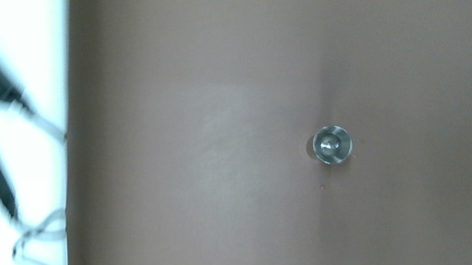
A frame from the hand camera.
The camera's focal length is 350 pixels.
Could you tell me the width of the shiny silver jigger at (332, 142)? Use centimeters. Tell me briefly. Approximately 5.8 cm.
